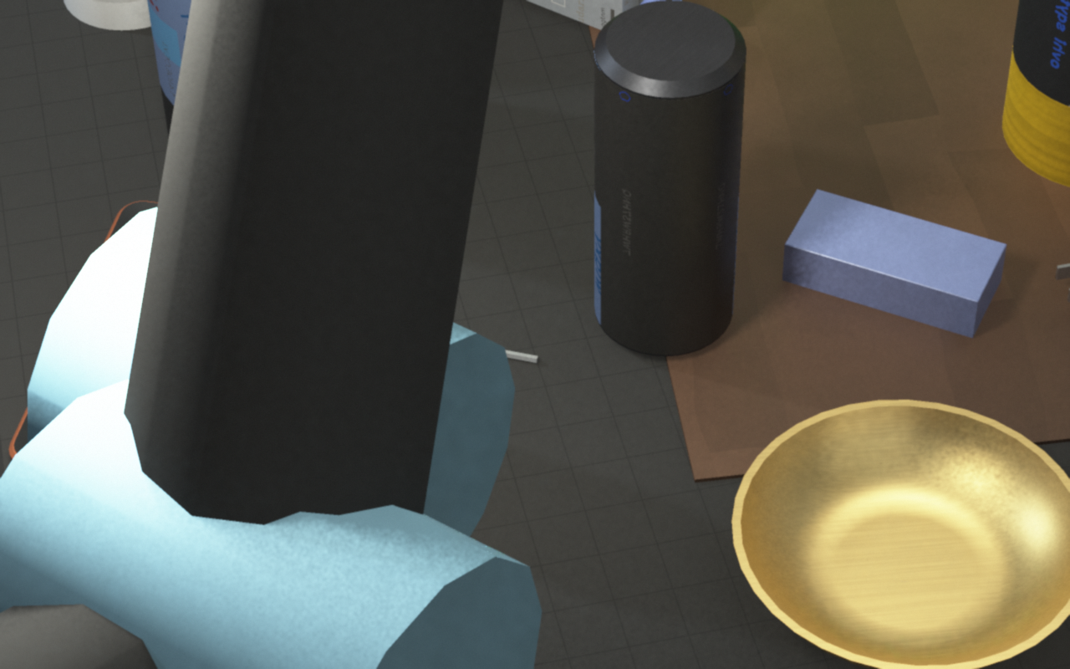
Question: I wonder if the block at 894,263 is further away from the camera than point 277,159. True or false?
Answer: True

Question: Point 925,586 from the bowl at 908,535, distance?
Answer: Around 0.023 meters

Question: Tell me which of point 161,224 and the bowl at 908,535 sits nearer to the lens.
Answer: Point 161,224

